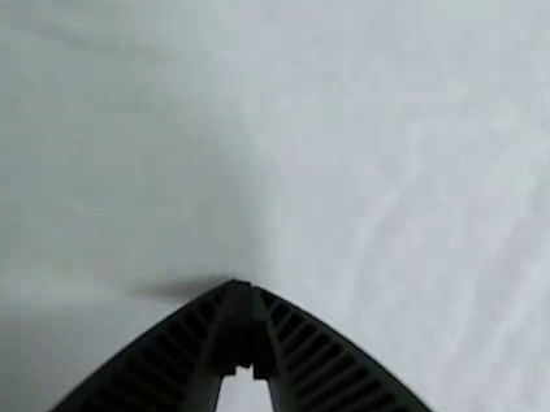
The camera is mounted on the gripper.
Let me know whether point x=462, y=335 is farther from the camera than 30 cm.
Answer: No.
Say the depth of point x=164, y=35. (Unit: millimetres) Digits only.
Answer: 105
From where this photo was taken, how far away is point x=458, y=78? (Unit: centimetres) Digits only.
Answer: 10.7
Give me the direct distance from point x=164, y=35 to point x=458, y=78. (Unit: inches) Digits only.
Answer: 2.1
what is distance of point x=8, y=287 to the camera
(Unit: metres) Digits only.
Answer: 0.126
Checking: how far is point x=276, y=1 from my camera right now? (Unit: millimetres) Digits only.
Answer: 102
